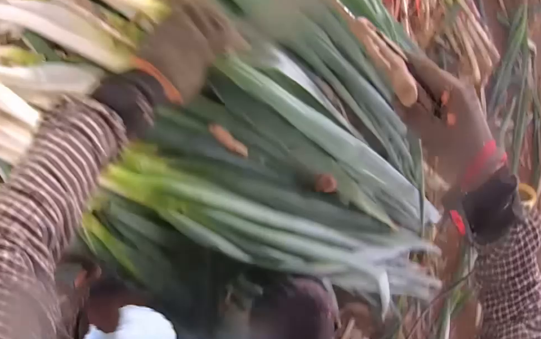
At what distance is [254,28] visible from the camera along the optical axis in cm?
46.5

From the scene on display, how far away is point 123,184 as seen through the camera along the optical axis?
0.374m

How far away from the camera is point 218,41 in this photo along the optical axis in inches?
13.84

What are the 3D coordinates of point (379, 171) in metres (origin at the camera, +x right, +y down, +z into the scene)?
(0.161, 0.004, 0.484)

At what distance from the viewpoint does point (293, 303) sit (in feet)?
1.175

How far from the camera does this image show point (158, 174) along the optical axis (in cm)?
38.8

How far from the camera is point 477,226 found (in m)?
0.332

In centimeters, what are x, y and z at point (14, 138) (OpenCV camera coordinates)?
(-32.4, -3.8, 34.7)

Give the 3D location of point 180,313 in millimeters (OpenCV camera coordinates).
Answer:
(-128, 222, 478)

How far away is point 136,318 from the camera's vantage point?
230 millimetres

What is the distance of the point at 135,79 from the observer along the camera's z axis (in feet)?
1.029

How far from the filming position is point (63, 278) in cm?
58.3
